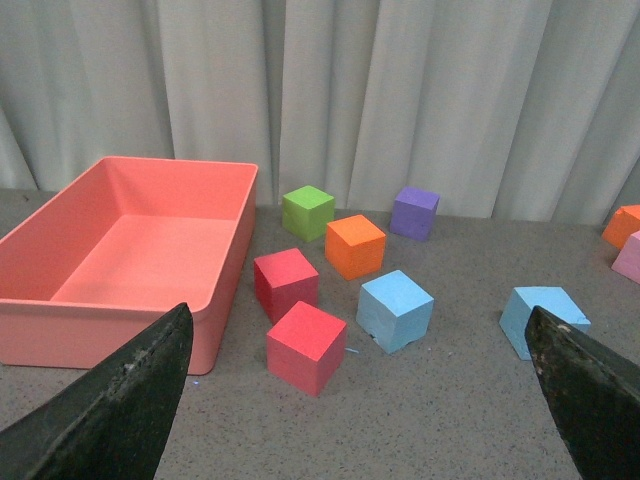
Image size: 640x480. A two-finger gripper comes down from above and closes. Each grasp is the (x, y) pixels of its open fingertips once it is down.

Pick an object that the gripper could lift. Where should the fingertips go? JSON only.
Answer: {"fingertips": [[263, 354], [350, 349]]}

